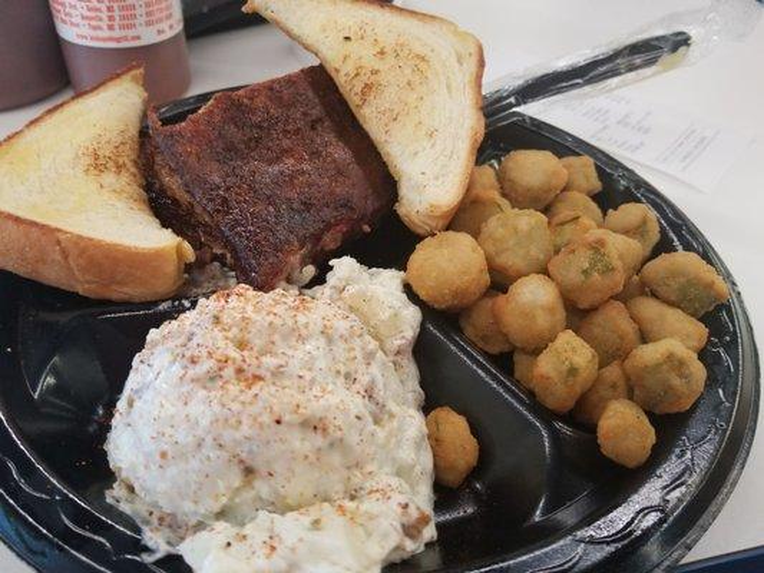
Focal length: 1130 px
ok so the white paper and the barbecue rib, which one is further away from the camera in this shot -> The white paper
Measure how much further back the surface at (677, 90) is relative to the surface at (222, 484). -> 27 cm
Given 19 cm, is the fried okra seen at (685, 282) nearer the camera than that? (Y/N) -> N
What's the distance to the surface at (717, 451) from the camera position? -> 33 cm
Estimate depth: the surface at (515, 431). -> 35 cm
